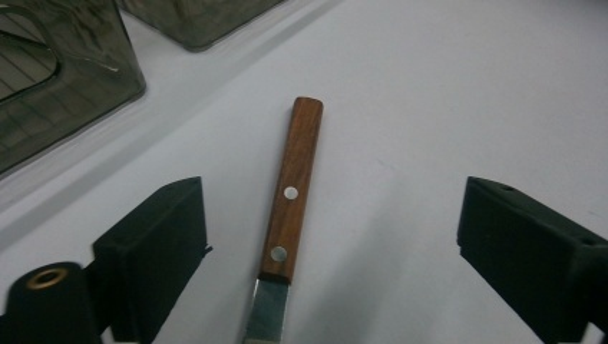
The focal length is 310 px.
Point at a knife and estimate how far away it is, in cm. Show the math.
Pixel: (276, 275)
Opposite edges: (270, 219), (301, 226)
Span in pixels = √((301 - 270)² + (226 - 219)²) = 32 px
Physical span ≈ 1.3 cm
Depth = focal length × physical span / span in pixels = 310 × 1.3 / 32 = 12.6 cm
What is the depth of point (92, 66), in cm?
14.1
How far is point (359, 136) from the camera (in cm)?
17.2
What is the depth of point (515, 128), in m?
0.188
